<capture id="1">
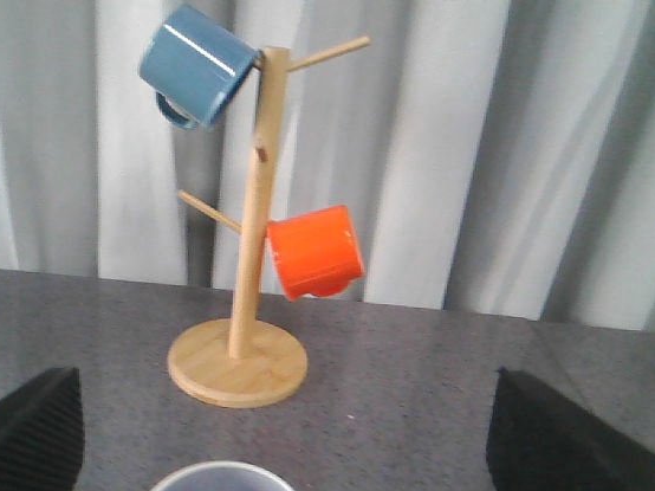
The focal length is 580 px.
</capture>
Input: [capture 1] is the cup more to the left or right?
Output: left
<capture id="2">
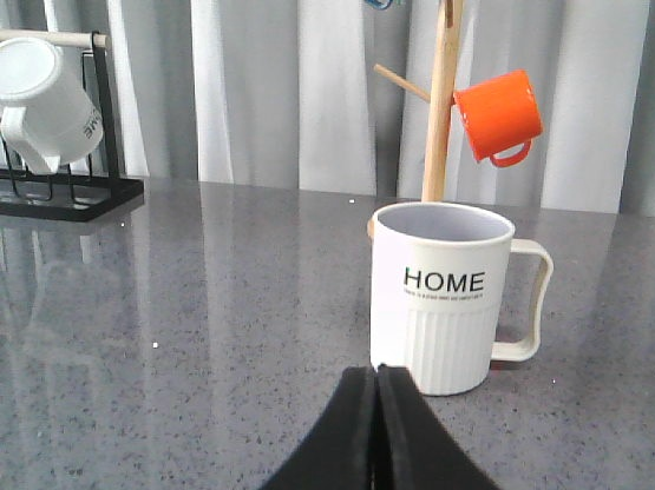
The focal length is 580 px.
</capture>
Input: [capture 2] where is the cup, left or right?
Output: right
